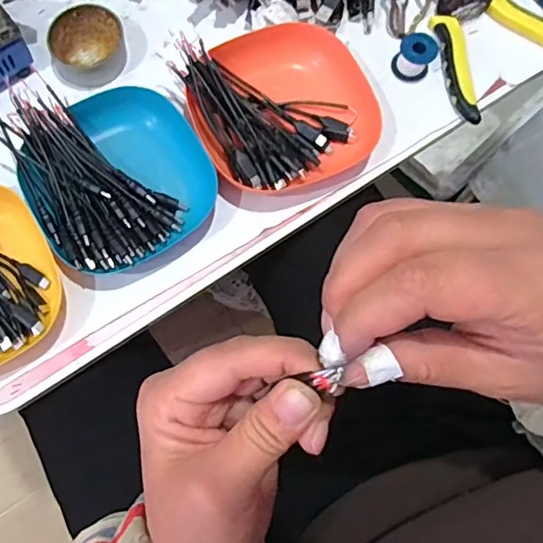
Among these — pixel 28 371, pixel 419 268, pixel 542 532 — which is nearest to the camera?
pixel 419 268

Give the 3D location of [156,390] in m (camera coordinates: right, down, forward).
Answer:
(-0.050, 0.051, 0.225)

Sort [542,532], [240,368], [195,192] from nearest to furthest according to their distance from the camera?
[240,368]
[542,532]
[195,192]

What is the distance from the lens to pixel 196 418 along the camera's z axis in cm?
22.2

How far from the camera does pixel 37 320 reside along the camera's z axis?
0.372 m

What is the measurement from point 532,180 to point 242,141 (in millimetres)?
368

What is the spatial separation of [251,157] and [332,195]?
7.3cm

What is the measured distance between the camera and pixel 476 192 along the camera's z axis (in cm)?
71.3

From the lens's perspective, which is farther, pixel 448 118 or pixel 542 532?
pixel 448 118

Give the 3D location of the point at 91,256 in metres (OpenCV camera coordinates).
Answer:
(-0.134, -0.011, 0.384)

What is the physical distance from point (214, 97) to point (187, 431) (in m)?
0.286

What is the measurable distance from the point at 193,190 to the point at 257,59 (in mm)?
126

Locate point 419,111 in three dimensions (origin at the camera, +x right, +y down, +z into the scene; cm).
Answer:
(11.9, -13.4, 47.7)

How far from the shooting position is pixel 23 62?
1.375 ft

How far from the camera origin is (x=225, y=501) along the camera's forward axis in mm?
207

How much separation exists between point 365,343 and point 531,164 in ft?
1.678

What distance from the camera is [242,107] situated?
431 millimetres

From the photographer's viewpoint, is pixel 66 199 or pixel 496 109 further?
pixel 496 109

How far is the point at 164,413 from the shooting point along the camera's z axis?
22.0 centimetres

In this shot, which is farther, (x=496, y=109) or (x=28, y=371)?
(x=496, y=109)

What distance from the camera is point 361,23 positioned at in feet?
1.606

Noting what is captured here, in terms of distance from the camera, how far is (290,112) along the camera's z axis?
45.6cm

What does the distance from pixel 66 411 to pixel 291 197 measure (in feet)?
0.848
